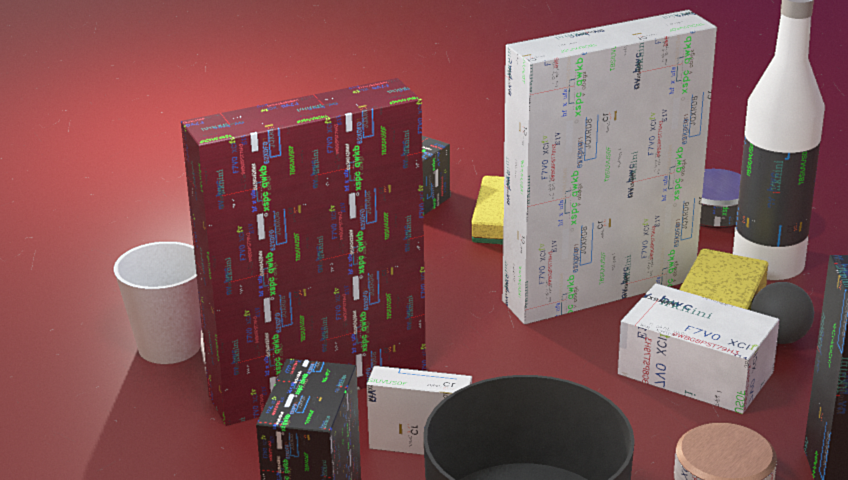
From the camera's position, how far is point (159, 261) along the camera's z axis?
1534 millimetres

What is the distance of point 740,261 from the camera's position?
159.1 cm

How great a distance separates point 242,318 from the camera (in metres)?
1.377

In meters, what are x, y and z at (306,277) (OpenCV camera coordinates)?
(-0.105, 0.034, 1.386)

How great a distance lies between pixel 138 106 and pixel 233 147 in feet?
2.532

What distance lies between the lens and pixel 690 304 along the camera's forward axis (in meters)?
1.478

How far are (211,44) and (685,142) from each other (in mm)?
890

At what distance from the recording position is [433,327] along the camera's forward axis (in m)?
1.562

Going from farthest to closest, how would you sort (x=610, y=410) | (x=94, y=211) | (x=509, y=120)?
(x=94, y=211) > (x=509, y=120) > (x=610, y=410)

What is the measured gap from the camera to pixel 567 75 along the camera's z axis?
144.5cm

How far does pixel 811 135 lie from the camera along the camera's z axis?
1.554m

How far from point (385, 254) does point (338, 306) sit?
64 millimetres

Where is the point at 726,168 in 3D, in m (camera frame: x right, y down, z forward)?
(0.362, -0.086, 1.853)

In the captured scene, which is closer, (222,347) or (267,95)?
(222,347)

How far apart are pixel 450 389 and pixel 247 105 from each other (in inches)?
31.02

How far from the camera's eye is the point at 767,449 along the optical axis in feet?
4.351

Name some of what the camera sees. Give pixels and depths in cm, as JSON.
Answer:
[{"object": "bottle", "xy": [781, 152], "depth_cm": 155.8}]

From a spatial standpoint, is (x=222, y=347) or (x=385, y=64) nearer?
(x=222, y=347)
